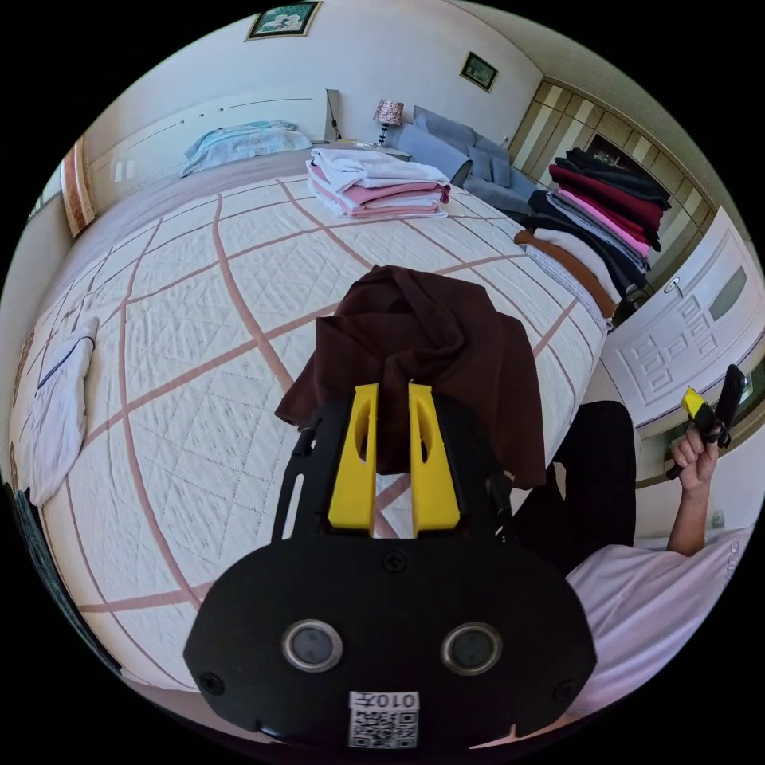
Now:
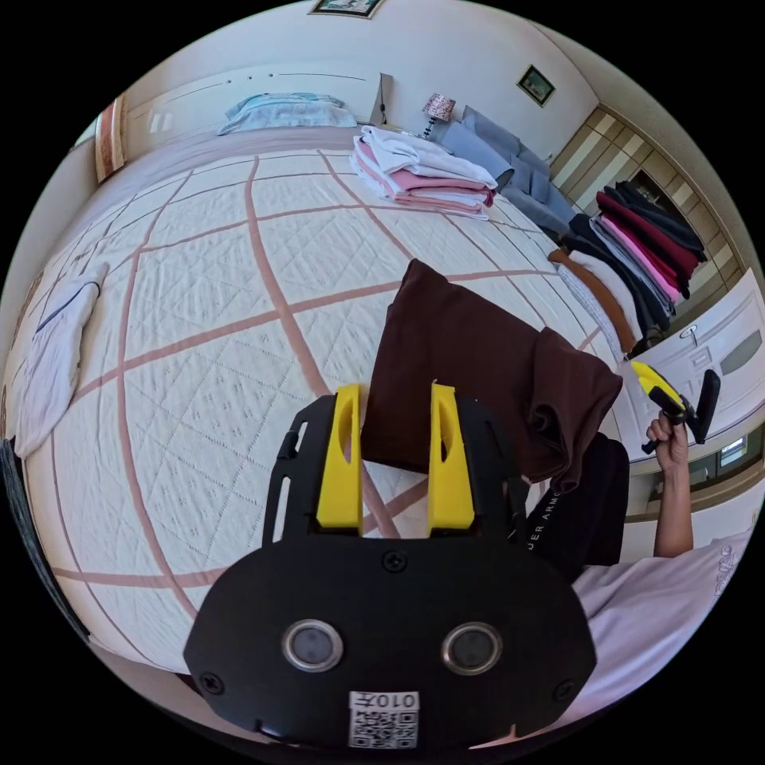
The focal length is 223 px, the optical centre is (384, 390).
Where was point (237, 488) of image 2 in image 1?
[237, 498]
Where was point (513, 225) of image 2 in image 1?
[475, 216]
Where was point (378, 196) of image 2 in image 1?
[337, 215]
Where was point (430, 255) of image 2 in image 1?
[391, 262]
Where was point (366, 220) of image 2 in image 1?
[326, 241]
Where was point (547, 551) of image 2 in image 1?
[558, 527]
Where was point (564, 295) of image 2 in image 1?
[535, 274]
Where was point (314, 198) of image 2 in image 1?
[277, 228]
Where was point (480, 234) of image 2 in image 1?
[440, 232]
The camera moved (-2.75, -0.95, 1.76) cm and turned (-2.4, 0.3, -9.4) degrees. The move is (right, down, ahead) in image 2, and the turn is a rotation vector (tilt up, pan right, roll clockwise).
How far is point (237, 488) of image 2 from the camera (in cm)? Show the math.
Same point in image 1: (237, 498)
Lens distortion: too large to triangulate
Depth by eye ≈ 13.9 cm
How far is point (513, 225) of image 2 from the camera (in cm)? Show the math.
Same point in image 1: (475, 216)
Lens distortion: too large to triangulate
Depth by eye ≈ 54.0 cm
